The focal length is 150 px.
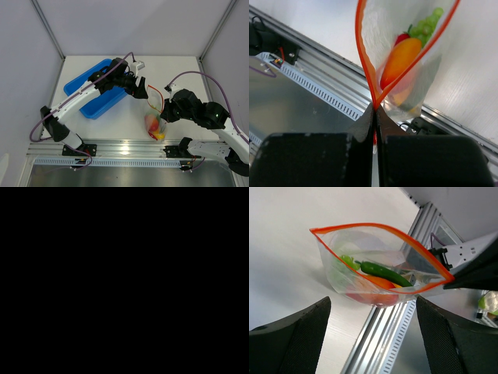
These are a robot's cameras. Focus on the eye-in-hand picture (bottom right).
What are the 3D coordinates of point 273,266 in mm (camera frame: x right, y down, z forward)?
(-242, -37, 359)

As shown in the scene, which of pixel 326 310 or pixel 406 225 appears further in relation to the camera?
pixel 406 225

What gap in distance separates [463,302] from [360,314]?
51.1cm

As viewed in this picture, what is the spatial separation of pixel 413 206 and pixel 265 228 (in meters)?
0.512

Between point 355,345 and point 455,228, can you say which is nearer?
point 355,345

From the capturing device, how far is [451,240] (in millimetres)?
693

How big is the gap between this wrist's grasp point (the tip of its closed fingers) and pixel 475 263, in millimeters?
149

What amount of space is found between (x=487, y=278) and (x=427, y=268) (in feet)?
0.259

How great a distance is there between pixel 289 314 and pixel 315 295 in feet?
0.246

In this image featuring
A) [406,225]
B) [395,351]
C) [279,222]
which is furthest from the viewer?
[406,225]

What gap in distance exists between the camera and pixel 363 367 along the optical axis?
44.2 cm

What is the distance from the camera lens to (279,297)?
36.0 cm

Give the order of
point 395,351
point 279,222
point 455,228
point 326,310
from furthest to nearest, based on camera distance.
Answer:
point 455,228 → point 395,351 → point 279,222 → point 326,310

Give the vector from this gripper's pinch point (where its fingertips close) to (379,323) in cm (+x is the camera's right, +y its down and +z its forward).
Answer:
(1.7, 11.4, 33.0)

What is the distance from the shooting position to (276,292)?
1.175 feet

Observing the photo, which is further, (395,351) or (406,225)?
(406,225)

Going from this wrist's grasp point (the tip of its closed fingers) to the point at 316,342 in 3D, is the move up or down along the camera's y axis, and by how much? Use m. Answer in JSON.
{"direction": "down", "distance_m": 0.028}

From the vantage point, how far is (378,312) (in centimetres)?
48.1

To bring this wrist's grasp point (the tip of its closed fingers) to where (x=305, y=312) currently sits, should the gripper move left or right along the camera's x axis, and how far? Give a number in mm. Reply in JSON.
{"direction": "left", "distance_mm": 46}

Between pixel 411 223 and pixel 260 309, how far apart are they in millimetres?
551

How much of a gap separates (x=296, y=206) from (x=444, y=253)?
0.412 metres

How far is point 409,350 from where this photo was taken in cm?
52.3

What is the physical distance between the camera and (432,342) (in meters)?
0.109

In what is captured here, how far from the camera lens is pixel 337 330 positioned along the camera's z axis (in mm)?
416

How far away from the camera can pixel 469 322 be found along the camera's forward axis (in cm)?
8.7

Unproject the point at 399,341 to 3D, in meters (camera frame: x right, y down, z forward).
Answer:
(0.081, 0.200, 0.507)

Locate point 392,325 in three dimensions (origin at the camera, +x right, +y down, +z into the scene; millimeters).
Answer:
(58, 145, 500)
